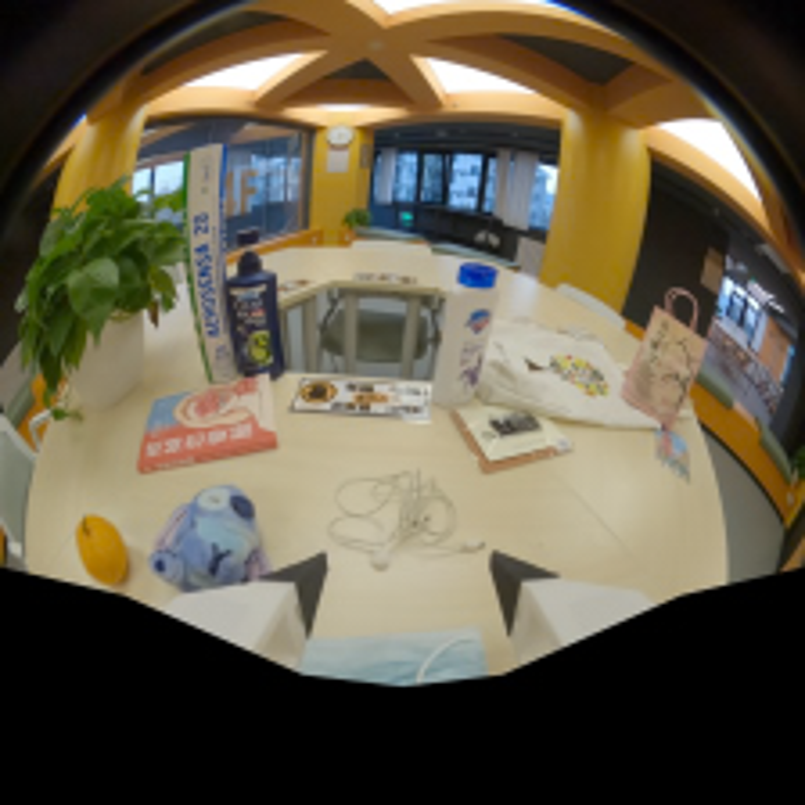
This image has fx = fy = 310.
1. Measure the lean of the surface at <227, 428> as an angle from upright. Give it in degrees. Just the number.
88
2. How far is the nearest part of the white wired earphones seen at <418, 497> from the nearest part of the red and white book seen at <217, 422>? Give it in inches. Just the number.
3.6
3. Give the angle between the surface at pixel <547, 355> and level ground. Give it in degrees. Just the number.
2
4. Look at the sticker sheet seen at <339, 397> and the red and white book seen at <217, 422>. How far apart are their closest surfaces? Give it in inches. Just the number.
1.3
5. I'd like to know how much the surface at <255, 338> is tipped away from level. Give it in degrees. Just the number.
88
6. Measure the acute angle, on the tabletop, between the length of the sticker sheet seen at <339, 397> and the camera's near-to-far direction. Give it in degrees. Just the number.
83
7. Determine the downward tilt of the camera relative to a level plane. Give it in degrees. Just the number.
37
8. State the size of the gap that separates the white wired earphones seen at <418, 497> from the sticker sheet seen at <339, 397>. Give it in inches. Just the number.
4.1
